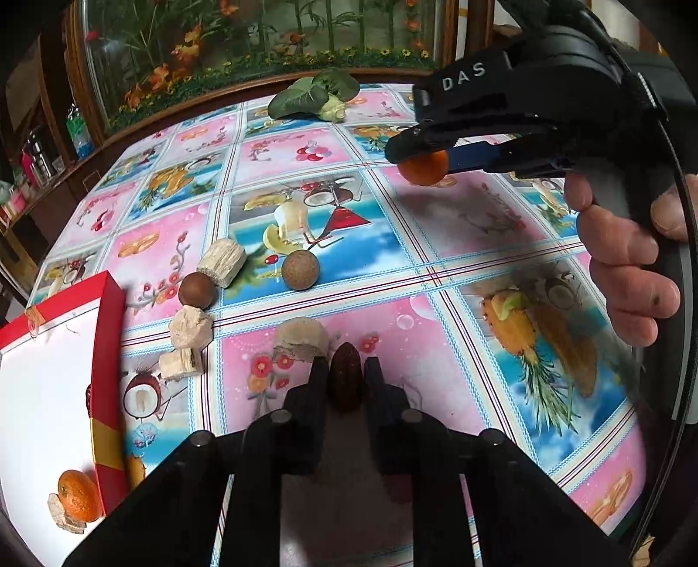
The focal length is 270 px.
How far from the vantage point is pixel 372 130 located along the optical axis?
0.318 metres

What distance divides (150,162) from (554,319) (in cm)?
54.9

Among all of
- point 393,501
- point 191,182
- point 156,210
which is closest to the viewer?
point 393,501

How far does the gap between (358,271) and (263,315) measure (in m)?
0.064

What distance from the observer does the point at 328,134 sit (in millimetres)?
305

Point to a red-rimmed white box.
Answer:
(109, 349)

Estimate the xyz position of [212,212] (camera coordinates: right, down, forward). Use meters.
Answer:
(-0.119, -0.074, 0.210)

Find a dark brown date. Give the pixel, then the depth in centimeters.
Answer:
(346, 378), 11.6 centimeters

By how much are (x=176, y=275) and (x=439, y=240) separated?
193mm

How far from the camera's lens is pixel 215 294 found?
15.8cm

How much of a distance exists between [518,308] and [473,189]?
0.137 meters

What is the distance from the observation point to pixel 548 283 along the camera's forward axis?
158 mm

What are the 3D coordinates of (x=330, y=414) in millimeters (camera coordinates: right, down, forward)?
(-7, 55, 115)

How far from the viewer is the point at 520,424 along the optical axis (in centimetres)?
10.4

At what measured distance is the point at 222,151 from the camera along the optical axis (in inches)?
11.82

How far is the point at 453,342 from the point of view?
136 millimetres

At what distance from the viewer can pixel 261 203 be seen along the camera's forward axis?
8.37 inches

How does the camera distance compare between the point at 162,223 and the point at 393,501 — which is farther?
the point at 162,223

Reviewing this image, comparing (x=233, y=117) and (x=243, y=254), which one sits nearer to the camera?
(x=243, y=254)
